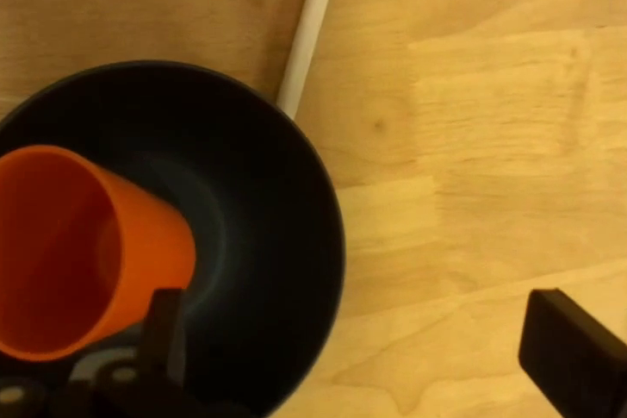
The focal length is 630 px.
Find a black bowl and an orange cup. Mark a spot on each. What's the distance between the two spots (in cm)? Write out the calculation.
Black bowl: pixel (173, 125), depth: about 30.3 cm
Orange cup: pixel (74, 241), depth: about 30.9 cm
Gap in the image plane: about 7.4 cm
Depth gap = 30.9 - 30.3 = 0.6 cm
Straight-line distance = sqrt(gap in the image plane^2 + depth gap^2) = sqrt(7.4^2 + 0.6^2) = 7.4 cm
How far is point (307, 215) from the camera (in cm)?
30.3
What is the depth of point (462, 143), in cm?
38.0
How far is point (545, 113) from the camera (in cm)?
39.5
